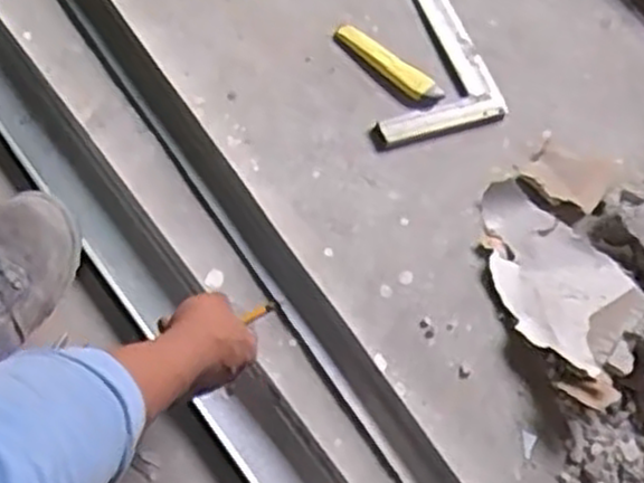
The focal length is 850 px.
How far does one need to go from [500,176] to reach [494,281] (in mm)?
137

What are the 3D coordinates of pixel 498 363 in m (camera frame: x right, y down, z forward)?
(0.181, 0.126, 0.883)

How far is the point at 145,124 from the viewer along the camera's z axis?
0.962 m

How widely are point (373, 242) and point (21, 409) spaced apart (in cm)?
54.2

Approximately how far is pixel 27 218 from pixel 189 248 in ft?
0.548

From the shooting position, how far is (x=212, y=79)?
0.994 metres

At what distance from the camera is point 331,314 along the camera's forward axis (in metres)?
0.866

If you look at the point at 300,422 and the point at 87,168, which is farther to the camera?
the point at 87,168

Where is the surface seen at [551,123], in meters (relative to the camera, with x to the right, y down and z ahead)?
(0.276, -0.142, 1.032)

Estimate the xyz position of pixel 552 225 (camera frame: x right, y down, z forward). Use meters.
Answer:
(0.254, -0.018, 0.944)

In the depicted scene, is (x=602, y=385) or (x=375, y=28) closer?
(x=602, y=385)

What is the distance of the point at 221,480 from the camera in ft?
2.608

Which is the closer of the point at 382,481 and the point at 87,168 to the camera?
the point at 382,481

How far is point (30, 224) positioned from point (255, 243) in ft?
0.746

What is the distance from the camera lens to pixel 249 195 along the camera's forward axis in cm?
91.6

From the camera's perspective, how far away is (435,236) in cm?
93.9

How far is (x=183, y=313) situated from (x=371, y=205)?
1.063 ft

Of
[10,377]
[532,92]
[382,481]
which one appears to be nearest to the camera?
[10,377]

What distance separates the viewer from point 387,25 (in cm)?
106.3

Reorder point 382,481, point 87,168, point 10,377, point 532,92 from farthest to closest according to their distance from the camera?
1. point 532,92
2. point 87,168
3. point 382,481
4. point 10,377

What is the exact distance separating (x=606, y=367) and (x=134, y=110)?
0.580 metres

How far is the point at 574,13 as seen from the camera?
1.114 meters

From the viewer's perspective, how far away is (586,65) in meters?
1.087
